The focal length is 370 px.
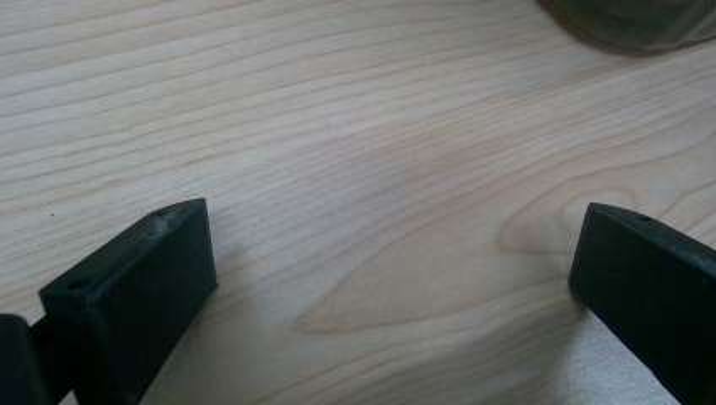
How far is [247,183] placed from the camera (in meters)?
0.106

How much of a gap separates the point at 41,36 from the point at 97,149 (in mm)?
58

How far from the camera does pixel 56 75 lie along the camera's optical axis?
12.2 centimetres

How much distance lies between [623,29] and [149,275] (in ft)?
0.530

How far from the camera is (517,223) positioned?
0.102 meters

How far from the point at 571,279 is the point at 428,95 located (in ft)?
0.226

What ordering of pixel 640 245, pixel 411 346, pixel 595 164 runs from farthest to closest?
pixel 595 164
pixel 411 346
pixel 640 245

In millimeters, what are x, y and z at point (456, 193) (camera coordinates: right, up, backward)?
(29, 2, -105)

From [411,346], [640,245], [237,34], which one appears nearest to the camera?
[640,245]

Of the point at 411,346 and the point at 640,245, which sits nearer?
the point at 640,245

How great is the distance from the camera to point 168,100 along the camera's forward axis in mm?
118

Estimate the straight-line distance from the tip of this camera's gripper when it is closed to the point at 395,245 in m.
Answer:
0.015

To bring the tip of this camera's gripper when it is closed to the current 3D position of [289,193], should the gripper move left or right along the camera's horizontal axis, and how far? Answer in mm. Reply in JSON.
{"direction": "left", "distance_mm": 30}

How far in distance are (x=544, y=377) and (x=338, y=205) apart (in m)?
0.066

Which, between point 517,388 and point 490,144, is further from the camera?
point 490,144

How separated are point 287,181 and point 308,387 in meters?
0.054

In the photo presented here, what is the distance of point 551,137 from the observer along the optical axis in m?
0.114

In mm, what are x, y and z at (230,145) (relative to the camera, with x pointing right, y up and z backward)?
(-38, 17, -111)

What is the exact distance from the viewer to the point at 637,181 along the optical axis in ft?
0.354

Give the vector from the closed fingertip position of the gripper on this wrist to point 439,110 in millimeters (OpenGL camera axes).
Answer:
(16, 36, -5)

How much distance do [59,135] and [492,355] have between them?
139mm

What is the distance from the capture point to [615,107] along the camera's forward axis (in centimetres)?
12.0

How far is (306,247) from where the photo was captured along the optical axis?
98 mm

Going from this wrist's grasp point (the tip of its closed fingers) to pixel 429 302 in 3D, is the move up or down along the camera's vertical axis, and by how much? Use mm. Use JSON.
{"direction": "down", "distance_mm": 19}

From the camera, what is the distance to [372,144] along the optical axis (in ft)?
0.368

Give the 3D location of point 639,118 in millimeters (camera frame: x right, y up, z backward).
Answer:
(92, 27, -117)

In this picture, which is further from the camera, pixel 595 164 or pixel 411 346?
pixel 595 164
